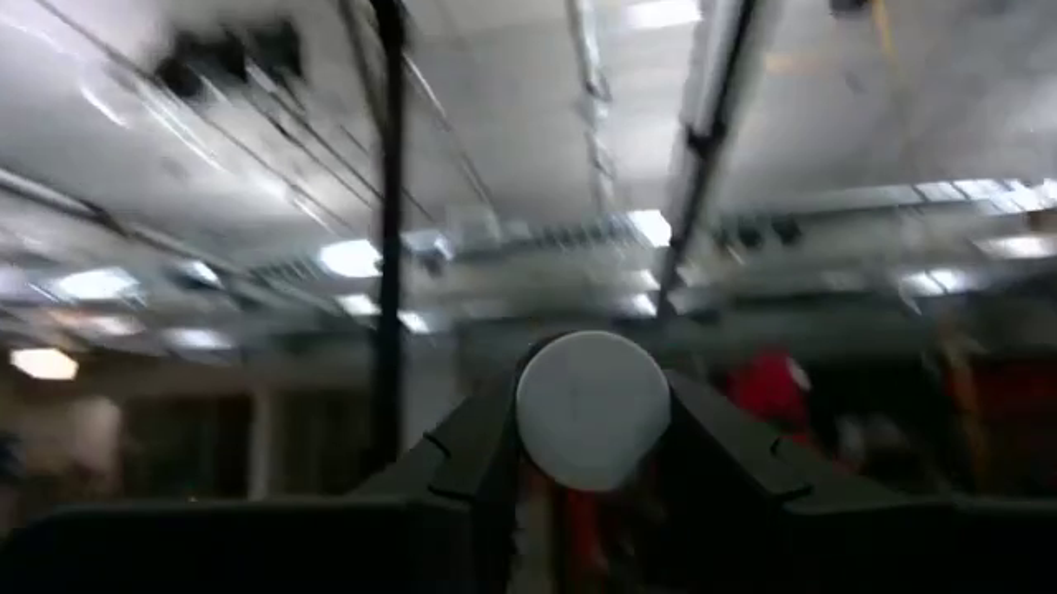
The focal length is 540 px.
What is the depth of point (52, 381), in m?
3.609
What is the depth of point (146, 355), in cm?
368.3
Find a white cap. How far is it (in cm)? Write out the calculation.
Pixel: (592, 385)
Endpoints: (531, 362), (647, 452)
Apparent size = sqrt((647 - 531)^2 + (452 - 362)^2) = 147 px
Physical size ≈ 2.5 cm
Distance = focal length * physical size / apparent size = 540 * 2.5 / 147 = 9.2 cm
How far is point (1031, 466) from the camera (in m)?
2.519
